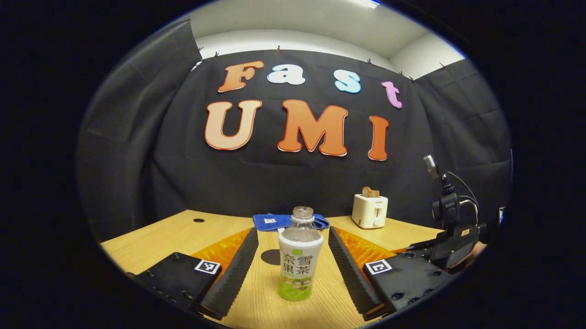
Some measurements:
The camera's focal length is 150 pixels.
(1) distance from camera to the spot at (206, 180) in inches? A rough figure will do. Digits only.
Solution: 25
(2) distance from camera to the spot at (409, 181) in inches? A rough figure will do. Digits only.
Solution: 26
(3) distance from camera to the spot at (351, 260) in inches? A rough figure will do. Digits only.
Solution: 3
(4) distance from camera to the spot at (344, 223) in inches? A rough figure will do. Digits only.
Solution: 26
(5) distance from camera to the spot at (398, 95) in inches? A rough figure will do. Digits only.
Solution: 30
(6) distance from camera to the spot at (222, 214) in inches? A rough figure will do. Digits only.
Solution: 26
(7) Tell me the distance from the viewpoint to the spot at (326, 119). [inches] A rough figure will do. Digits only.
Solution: 29
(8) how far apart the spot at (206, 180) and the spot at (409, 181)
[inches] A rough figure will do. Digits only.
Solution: 44
